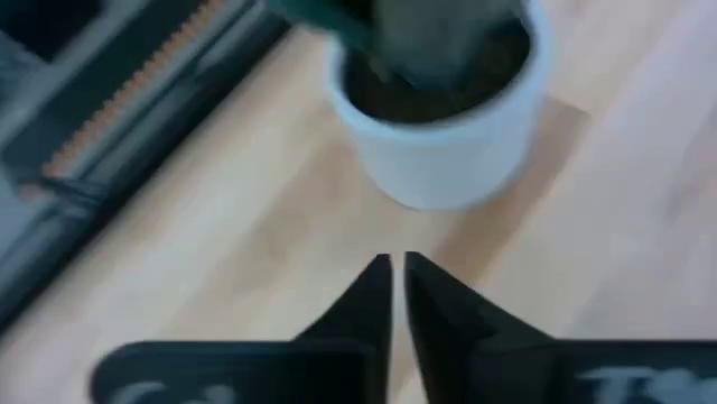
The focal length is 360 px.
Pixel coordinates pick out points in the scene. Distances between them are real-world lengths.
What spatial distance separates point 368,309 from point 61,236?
0.957ft

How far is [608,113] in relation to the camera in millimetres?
202

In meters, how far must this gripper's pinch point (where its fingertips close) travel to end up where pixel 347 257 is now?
0.104

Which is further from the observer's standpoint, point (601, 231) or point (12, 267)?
point (12, 267)

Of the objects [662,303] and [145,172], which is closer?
[662,303]

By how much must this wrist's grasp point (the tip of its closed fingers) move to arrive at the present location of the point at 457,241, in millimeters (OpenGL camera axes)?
(42, 0, -88)

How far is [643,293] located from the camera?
0.166 metres

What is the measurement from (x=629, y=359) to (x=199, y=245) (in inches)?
9.79

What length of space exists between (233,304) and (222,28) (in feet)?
0.748

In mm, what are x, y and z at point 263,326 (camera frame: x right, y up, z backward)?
(-57, -69, -210)

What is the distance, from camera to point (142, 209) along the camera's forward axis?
0.271 meters

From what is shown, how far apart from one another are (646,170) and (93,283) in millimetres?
354

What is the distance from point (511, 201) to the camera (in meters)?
0.198

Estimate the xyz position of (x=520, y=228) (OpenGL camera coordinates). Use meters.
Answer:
(0.084, -0.012, -0.191)

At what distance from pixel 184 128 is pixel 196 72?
5.2cm

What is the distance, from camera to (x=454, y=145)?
5.94 inches

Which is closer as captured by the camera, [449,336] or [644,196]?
[449,336]

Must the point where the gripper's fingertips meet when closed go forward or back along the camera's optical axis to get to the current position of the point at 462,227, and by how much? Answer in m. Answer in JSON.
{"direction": "forward", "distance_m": 0.091}

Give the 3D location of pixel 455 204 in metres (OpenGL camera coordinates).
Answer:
(0.052, 0.001, -0.202)

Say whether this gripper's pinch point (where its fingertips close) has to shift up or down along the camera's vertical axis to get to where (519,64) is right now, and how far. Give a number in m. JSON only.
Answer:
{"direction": "up", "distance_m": 0.080}

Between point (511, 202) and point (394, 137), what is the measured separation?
0.287 ft

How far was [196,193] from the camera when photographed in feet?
0.859

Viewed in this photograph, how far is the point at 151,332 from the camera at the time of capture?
0.229 metres

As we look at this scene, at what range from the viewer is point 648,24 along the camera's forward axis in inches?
8.49

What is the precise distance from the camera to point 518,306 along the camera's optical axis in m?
0.178

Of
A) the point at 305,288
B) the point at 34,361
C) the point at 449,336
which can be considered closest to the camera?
the point at 449,336

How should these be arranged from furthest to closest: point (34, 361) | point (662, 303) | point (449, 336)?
1. point (34, 361)
2. point (662, 303)
3. point (449, 336)
